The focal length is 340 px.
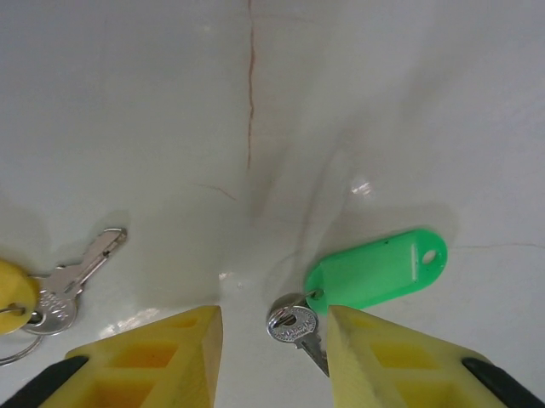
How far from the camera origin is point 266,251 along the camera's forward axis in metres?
0.10

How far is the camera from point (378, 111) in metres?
0.09

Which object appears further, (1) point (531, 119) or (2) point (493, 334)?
(2) point (493, 334)

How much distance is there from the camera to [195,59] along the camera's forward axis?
7.7 cm

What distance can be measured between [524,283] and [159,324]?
12.7 centimetres

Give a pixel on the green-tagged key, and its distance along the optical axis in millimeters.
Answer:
[294, 325], 108 millimeters

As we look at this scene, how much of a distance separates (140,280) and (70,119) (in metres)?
0.04

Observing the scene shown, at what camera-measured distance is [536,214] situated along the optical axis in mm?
111

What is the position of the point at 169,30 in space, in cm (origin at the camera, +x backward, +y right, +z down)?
(-7.4, -2.3, -3.9)

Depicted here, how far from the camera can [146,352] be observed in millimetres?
73

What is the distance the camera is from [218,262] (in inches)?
3.77

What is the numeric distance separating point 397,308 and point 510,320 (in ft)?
0.17

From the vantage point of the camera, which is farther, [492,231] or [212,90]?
[492,231]

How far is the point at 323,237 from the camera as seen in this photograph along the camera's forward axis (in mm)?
99

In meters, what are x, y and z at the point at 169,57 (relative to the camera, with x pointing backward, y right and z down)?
(-0.076, -0.023, -0.033)

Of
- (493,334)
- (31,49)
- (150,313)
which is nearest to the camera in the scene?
(31,49)

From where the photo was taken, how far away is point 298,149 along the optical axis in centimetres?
8.9

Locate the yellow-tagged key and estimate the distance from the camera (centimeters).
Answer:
[64,290], 8.9 centimeters
